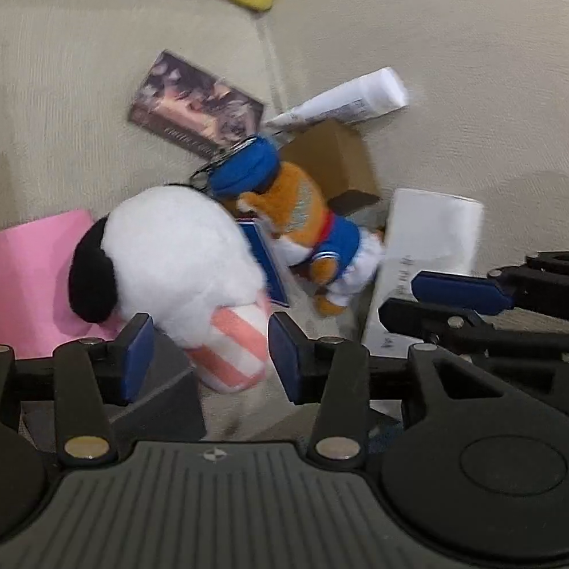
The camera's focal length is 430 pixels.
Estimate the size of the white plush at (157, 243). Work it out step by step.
True span ≈ 6.6 cm
Edges: (122, 202), (213, 310)
Span in the image = sqrt((213 - 122)^2 + (310 - 202)^2) = 141 px
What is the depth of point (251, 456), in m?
0.060
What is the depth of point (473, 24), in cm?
25.0
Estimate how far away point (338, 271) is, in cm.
26.4
